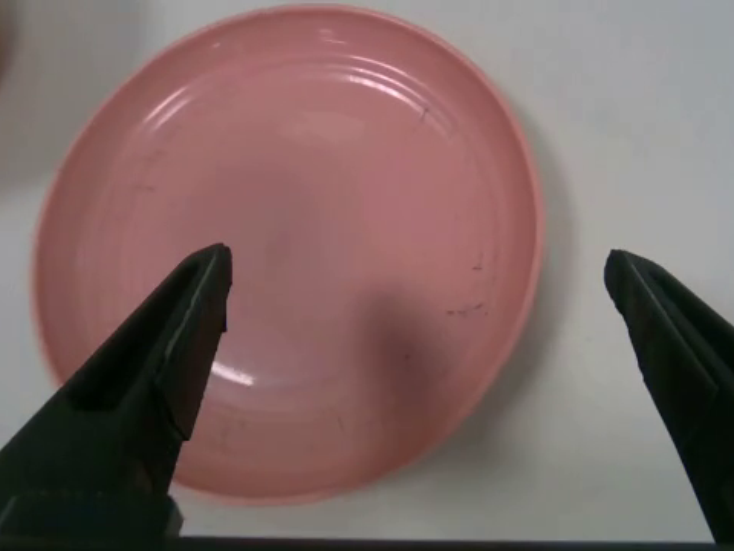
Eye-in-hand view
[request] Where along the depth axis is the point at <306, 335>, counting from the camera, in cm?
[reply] 20.0 cm
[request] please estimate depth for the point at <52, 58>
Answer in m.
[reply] 0.265 m
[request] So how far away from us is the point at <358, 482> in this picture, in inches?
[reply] 6.4 in
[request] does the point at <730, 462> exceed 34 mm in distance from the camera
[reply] yes
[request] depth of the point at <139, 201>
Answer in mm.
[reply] 214 mm
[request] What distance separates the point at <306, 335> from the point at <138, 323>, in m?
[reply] 0.107 m
